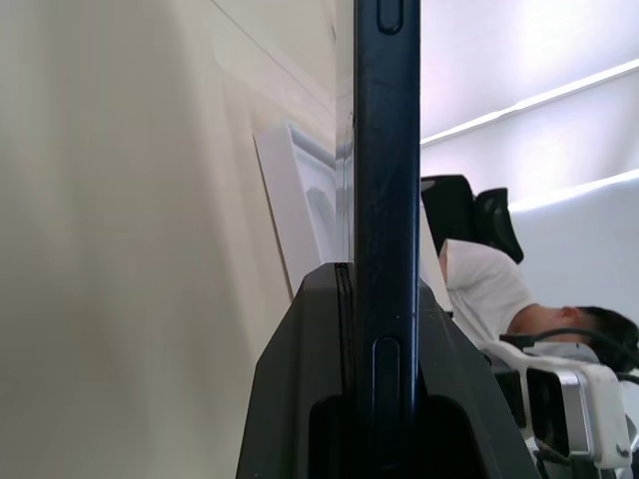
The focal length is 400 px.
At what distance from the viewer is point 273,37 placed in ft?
0.958

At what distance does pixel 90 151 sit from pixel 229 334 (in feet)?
0.265

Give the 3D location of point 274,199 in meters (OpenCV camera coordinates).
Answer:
(-0.025, -0.022, 0.216)

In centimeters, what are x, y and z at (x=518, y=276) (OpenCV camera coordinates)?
(54.1, 10.2, 105.9)

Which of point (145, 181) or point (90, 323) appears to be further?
point (145, 181)

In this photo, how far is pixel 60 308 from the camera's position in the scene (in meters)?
0.097

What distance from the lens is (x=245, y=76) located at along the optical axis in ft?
0.759

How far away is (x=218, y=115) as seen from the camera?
192 mm

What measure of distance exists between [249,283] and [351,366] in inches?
4.63

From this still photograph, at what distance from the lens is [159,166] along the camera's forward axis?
0.473 feet

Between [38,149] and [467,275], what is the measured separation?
1.057m

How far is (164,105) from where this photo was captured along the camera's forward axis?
156 mm

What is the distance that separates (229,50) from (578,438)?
287 mm

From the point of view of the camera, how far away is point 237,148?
0.199 meters

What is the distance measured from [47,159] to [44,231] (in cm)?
2.0

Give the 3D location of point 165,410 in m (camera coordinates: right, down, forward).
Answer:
(-0.046, 0.051, 0.116)

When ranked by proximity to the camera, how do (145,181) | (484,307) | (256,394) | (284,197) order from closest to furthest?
(256,394) → (145,181) → (284,197) → (484,307)

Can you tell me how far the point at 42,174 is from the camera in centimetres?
10.2

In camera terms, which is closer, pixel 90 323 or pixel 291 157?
pixel 90 323

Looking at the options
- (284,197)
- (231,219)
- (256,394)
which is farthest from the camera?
(284,197)

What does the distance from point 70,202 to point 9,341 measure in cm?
4.0

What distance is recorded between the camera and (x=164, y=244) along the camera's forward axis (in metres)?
0.136

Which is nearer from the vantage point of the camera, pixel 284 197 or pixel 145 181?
pixel 145 181
